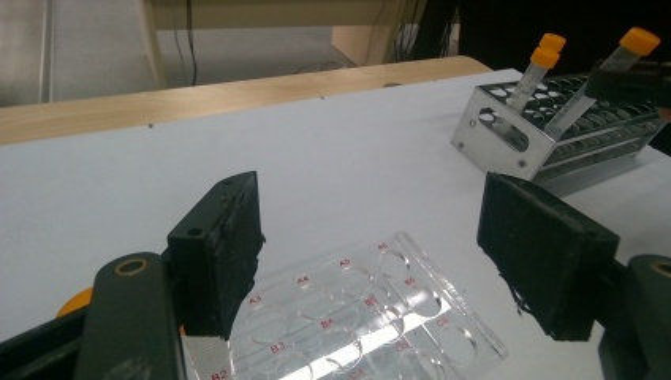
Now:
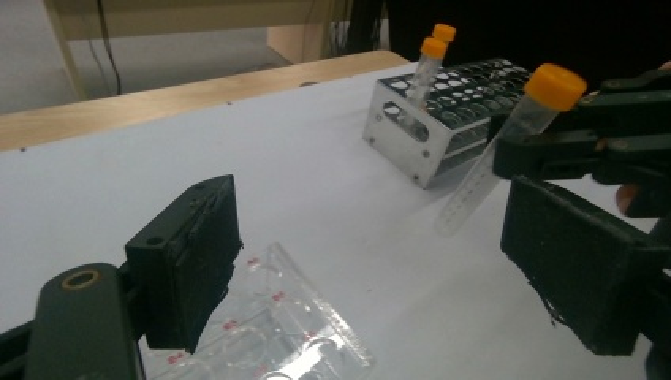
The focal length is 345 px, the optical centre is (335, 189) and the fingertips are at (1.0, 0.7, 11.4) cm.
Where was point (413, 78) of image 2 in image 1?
[516, 86]
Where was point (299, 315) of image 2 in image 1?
[431, 301]
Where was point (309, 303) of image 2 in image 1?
[438, 290]
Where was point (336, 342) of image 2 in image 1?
[468, 331]
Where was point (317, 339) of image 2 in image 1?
[449, 326]
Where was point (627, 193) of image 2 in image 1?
out of view
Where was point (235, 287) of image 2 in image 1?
[369, 268]
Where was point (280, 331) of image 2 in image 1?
[415, 313]
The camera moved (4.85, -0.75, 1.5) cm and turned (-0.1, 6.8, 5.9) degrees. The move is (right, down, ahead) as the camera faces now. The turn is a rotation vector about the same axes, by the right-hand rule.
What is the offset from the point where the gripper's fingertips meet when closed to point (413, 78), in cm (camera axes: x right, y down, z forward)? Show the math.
Same point in image 1: (516, 86)
Lens distortion: small
Without the rotation = (516, 86) rotated by (0.1, -6.8, -5.9) degrees = (456, 75)
Shift in x = 456 − 413 = 43 px
Pixels from centre = 456 − 335 = 121 px
Depth = (focal length × move right − pixels from centre × move ahead) / shift = (345 × 4.85 − 121 × 1.5) / 43 = (1673.25 − 181.5) / 43 = 1491.75 / 43 = 34.7 cm
Right of the camera ≈ 8.0 cm
Down from the camera ≈ -11.3 cm
Offset = (right, down, depth) − fingertips = (8.0, -11.3, 34.7) − (1.0, 0.7, 11.4) = (7.0, -12.0, 23.3) cm
Would closing now pinch that exact spot? no
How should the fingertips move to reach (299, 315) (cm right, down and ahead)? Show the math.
Same point in image 1: (431, 301)
Lens distortion: small
Without the rotation = (431, 301) rotated by (0.1, -6.8, -5.9) degrees = (399, 289)
Shift in x = 399 − 299 = 100 px
Pixels from centre = 399 − 335 = 64 px
Depth = (focal length × move right − pixels from centre × move ahead) / shift = (345 × 4.85 − 64 × 1.5) / 100 = (1673.25 − 96) / 100 = 1577.25 / 100 = 15.8 cm
Right of the camera = (x − centre x) × depth / focal length = (299 − 335) × 15.8 / 345 = -1.6 cm
Down from the camera = (y − centre y) × depth / focal length = (315 − 189) × 15.8 / 345 = 5.8 cm
Offset = (right, down, depth) − fingertips = (-1.6, 5.8, 15.8) − (1.0, 0.7, 11.4) = (-2.6, 5.1, 4.4) cm
Would closing now pinch that exact spot? no
